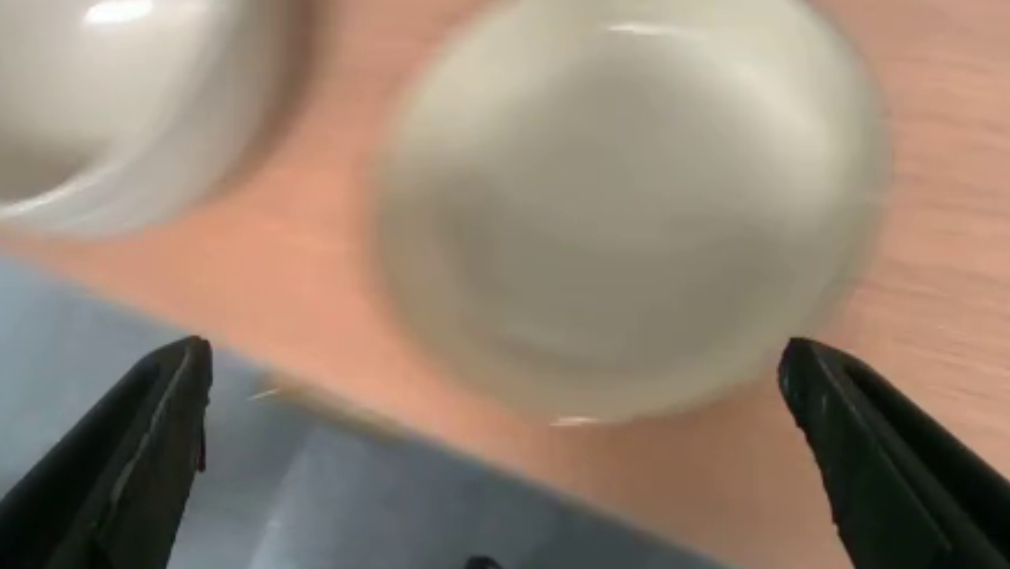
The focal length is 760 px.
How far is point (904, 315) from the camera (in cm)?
20.2
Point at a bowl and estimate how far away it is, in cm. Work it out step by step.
Position in the image: (578, 297)
Edges: (377, 190), (884, 190)
Size in the image = 884 - 377 = 507 px
Physical size ≈ 13.7 cm
Depth = focal length · physical size / size in the image = 760 · 13.7 / 507 = 20.5 cm
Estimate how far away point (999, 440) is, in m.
0.190
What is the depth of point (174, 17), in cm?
30.4
